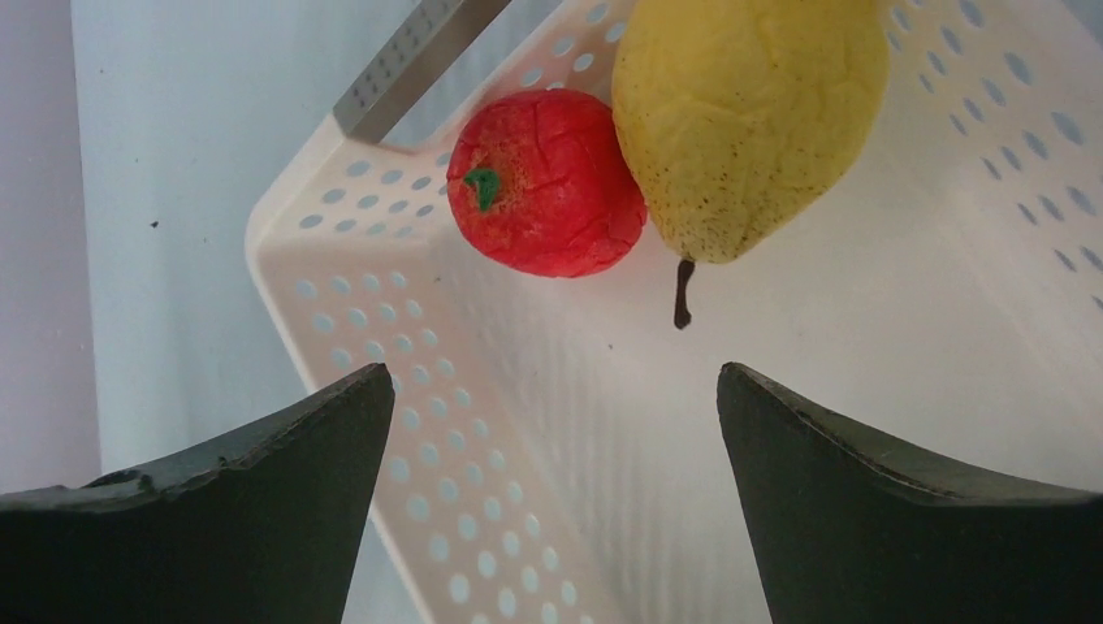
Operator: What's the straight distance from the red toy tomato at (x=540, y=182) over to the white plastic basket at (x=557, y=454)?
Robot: Best guess: 12.4cm.
